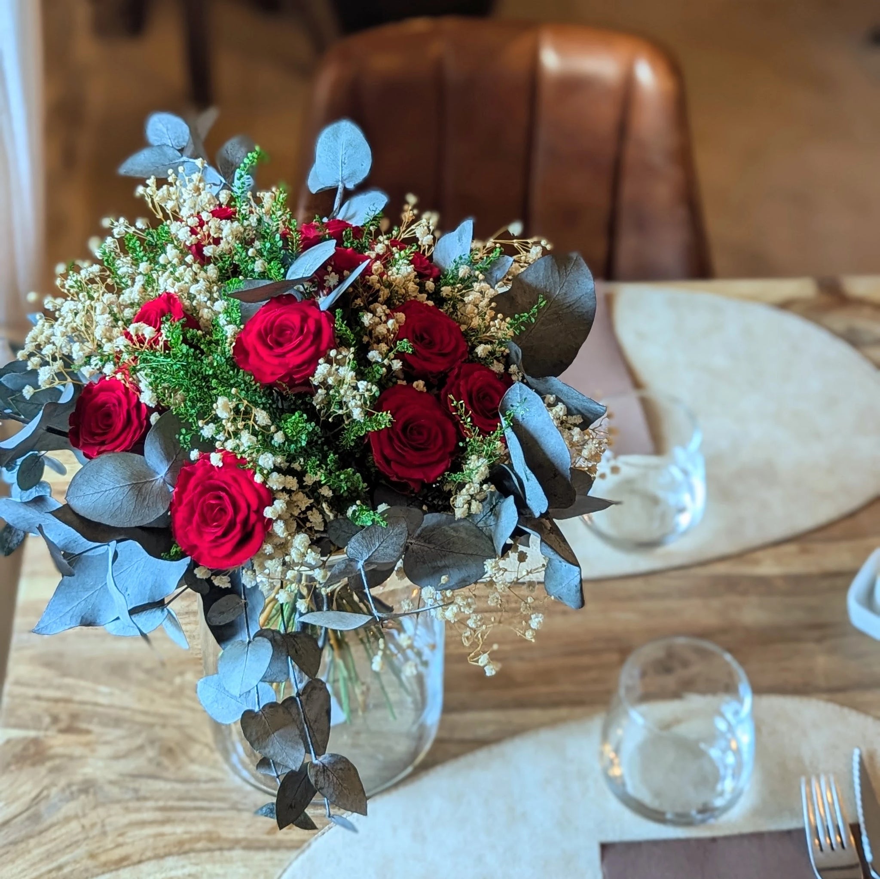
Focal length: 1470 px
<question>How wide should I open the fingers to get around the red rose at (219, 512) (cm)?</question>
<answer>4.8</answer>
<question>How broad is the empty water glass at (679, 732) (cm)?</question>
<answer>9.3</answer>
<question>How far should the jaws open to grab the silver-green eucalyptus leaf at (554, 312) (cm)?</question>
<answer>6.4</answer>
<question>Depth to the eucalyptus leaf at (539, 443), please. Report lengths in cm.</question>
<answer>71.8</answer>
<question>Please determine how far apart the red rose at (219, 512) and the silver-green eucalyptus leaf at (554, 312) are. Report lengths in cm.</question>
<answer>20.6</answer>
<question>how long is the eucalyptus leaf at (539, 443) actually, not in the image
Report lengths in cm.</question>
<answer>6.5</answer>
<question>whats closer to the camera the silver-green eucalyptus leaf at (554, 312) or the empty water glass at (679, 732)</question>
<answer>silver-green eucalyptus leaf</answer>
